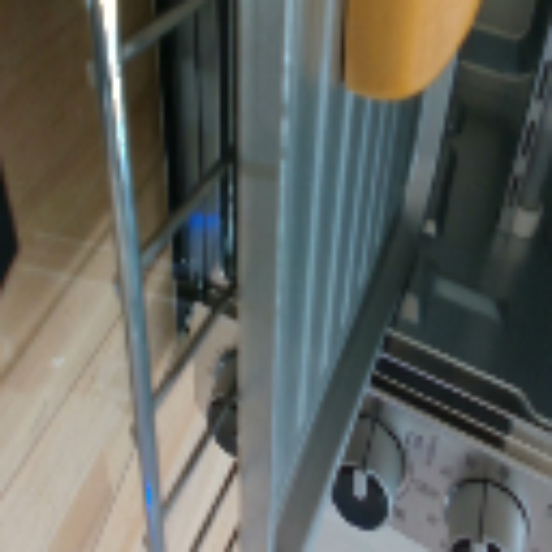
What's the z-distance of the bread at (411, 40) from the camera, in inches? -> Looks like 5.2 inches.
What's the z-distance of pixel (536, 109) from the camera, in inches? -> Looks like 11.8 inches.
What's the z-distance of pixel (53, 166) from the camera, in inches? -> Looks like 7.5 inches.
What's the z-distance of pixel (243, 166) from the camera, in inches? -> Looks like 4.2 inches.
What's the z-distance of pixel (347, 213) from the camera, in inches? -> Looks like 7.4 inches.
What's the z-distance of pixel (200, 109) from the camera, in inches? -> Looks like 9.7 inches.
